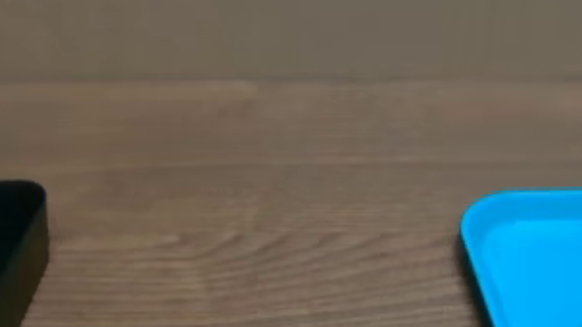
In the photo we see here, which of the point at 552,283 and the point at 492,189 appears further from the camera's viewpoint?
the point at 492,189

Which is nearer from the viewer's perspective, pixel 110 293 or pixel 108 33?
pixel 110 293

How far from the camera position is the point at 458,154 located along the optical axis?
483mm

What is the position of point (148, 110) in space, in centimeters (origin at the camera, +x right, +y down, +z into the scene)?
(-12.7, -4.7, 56.9)

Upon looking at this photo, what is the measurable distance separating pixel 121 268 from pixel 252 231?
83 mm

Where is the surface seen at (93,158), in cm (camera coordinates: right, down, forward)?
(-15.4, -0.4, 49.7)

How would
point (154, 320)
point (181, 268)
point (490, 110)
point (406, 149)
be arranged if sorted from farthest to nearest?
1. point (490, 110)
2. point (406, 149)
3. point (181, 268)
4. point (154, 320)

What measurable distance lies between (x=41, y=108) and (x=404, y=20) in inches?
13.66

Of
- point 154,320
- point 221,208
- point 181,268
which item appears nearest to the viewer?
point 154,320

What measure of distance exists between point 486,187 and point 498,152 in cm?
5.4

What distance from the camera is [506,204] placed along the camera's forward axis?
1.302 ft

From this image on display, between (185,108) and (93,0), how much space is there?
145 millimetres

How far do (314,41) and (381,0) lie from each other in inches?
2.95

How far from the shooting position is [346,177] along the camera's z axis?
459 mm

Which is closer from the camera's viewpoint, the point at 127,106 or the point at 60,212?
the point at 60,212

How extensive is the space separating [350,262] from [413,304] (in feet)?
0.16

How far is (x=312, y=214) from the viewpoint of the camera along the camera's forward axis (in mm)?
421

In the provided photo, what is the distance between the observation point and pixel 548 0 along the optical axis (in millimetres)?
576

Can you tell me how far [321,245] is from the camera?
391 millimetres

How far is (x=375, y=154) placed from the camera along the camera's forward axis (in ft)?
1.60

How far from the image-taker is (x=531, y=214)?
398 millimetres

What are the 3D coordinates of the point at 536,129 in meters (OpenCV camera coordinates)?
(0.207, -0.028, 0.515)

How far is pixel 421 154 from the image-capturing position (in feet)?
1.59
